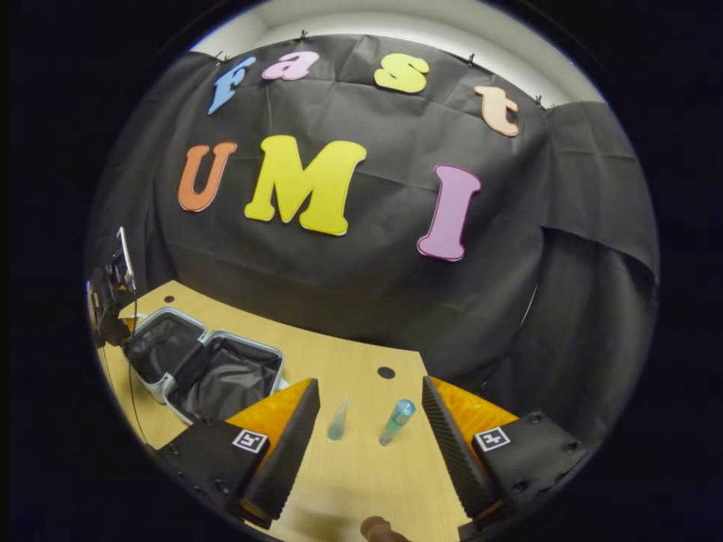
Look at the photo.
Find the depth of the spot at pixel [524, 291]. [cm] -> About 73.4 cm
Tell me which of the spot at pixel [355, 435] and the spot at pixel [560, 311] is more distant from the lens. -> The spot at pixel [560, 311]
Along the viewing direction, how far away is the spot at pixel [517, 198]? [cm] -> About 67.1 cm
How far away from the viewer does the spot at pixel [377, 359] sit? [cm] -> About 72.4 cm
